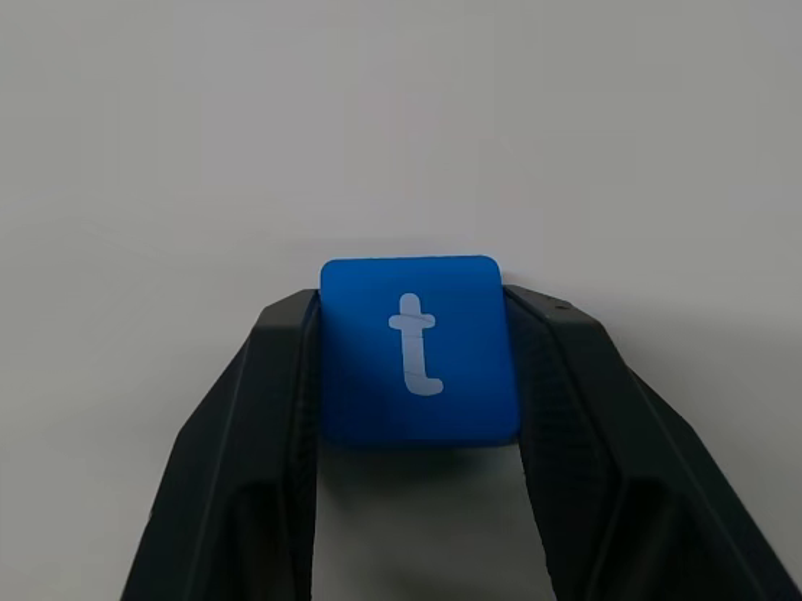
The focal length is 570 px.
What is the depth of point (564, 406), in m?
0.068
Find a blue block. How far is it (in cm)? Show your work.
Pixel: (414, 334)
Opposite edges: (418, 259), (421, 445)
Apparent size = √((421 - 418)² + (445 - 259)²) = 186 px
Physical size ≈ 3.0 cm
Depth = focal length · physical size / apparent size = 570 · 3.0 / 186 = 9.2 cm
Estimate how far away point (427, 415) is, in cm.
8.5
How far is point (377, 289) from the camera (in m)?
0.094
